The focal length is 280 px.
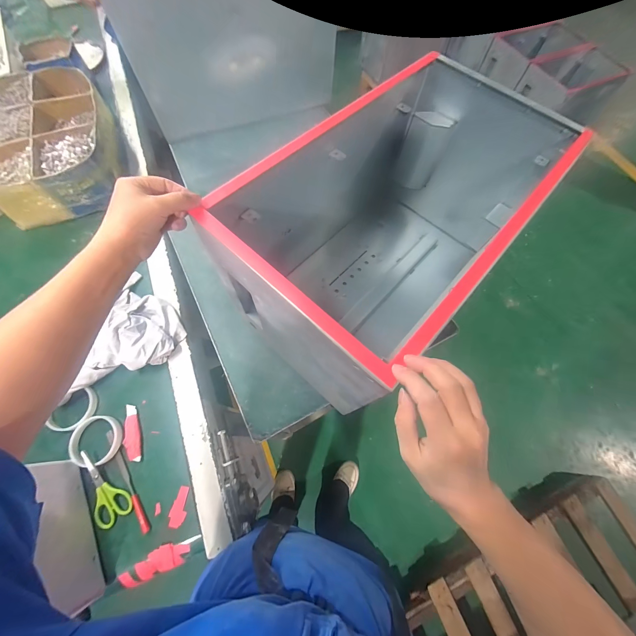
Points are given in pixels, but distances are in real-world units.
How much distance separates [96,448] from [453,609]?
119.9 cm

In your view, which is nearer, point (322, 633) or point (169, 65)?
point (322, 633)

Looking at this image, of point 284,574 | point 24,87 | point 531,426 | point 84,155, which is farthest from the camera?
point 531,426

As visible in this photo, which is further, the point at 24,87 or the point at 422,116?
the point at 24,87

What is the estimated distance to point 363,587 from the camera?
14.37 inches

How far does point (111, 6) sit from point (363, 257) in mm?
723

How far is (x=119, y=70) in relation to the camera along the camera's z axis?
3.095 feet

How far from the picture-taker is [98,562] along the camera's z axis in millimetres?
431

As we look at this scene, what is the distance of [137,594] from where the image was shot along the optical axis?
1.448ft

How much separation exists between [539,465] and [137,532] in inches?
59.50

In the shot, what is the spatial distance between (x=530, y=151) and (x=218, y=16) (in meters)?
0.736

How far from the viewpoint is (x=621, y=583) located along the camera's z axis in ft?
3.256

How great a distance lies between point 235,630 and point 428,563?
3.787 ft

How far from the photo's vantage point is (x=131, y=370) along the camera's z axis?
548mm

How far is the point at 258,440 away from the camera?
516 millimetres

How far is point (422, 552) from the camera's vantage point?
1022 mm

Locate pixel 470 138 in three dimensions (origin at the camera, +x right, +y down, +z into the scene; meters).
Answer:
(0.312, -0.368, 0.569)

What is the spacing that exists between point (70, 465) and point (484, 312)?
167.7 cm

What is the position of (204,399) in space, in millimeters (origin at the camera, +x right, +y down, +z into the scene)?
(-221, 160, 541)

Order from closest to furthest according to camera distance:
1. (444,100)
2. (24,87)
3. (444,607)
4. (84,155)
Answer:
(444,100) < (84,155) < (24,87) < (444,607)

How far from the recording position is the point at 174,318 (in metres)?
0.584

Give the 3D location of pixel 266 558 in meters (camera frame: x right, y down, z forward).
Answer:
(-0.068, 0.317, 0.366)

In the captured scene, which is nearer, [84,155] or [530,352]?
[84,155]
